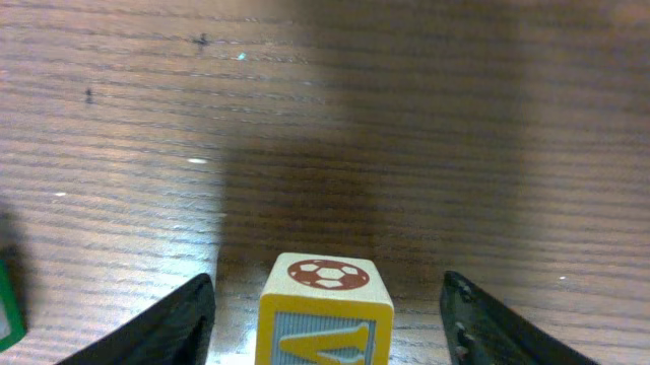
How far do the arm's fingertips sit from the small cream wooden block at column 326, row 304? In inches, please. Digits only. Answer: 1.0
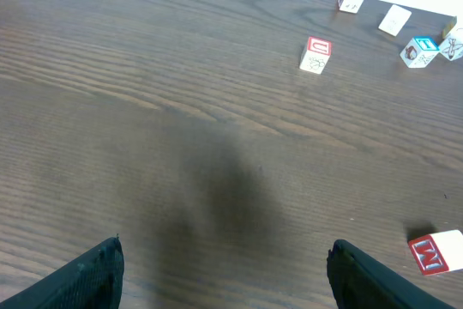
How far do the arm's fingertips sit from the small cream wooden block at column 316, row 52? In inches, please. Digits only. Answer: 12.5
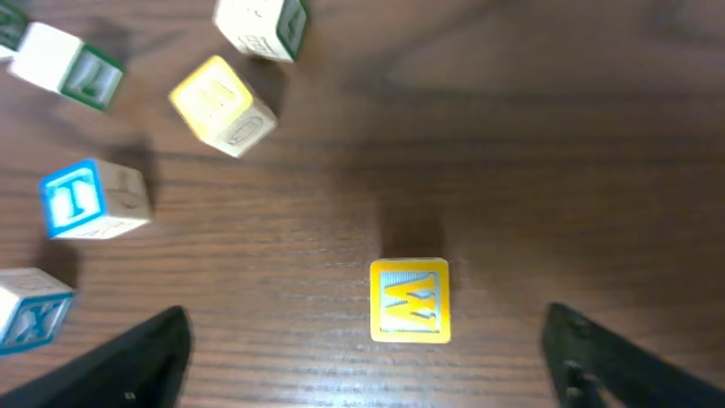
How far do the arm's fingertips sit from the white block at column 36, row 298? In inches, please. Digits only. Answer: 7.0
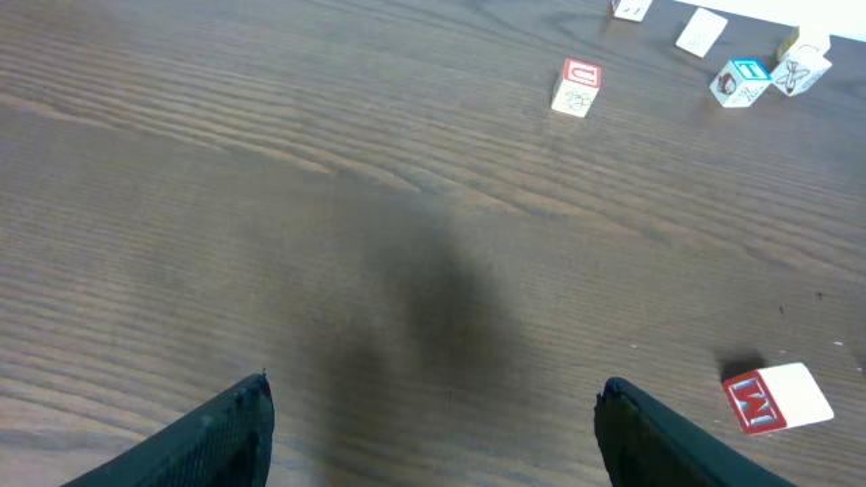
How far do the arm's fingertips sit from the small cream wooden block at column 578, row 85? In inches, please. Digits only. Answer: 12.5
